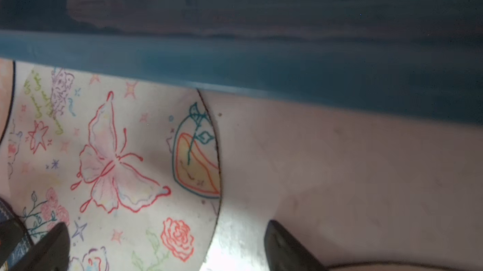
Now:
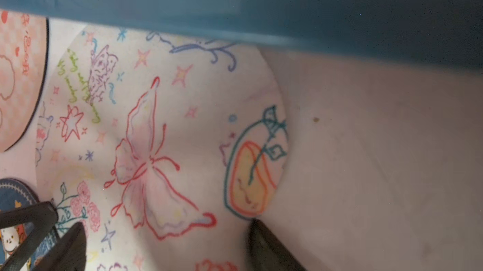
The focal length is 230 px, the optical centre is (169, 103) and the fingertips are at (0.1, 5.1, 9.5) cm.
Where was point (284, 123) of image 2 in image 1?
[205, 113]
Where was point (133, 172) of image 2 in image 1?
[101, 170]
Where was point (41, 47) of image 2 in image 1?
[8, 70]
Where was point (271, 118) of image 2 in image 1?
[195, 113]
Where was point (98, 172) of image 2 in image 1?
[64, 178]
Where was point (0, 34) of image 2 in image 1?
out of view
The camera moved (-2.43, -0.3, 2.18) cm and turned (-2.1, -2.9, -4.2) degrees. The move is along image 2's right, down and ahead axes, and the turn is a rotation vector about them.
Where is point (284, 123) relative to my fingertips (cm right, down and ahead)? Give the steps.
In image 1: (205, 113)
Lens distortion: small
Without the rotation = (205, 113) rotated by (2.1, 2.9, 4.2) degrees = (216, 108)
Shift in x = 216 - 284 = -68 px
Pixels from centre = 216 - 169 = 47 px
Depth = (focal length * move right - pixels from centre * move ahead) / shift = (230 * (-2.43) - 47 * 2.18) / (-68) = (-558.9 - 102.46) / (-68) = -661.36 / (-68) = 9.7 cm
Right of the camera = (x - centre x) * depth / focal length = (284 - 169) * 9.7 / 230 = 4.8 cm
Down from the camera = (y - centre y) * depth / focal length = (123 - 103) * 9.7 / 230 = 0.8 cm
Offset = (right, down, depth) - fingertips = (4.8, 0.8, 9.7) - (0.1, 5.1, 9.5) = (4.7, -4.3, 0.2) cm
Between the fingers? no
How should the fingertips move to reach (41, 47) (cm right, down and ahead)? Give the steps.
In image 1: (8, 70)
Lens distortion: small
Without the rotation = (8, 70) rotated by (2.1, 2.9, 4.2) degrees = (27, 52)
Shift in x = 27 - 41 = -14 px
Pixels from centre = 27 - 169 = -142 px
Depth = (focal length * move right - pixels from centre * move ahead) / shift = (230 * (-2.43) - (-142) * 2.18) / (-14) = (-558.9 - (-309.56)) / (-14) = -249.34 / (-14) = 17.8 cm
Right of the camera: about -9.9 cm
Down from the camera: about -4.1 cm
Offset = (right, down, depth) - fingertips = (-9.9, -4.1, 17.8) - (0.1, 5.1, 9.5) = (-10.0, -9.2, 8.3) cm
Between the fingers? no
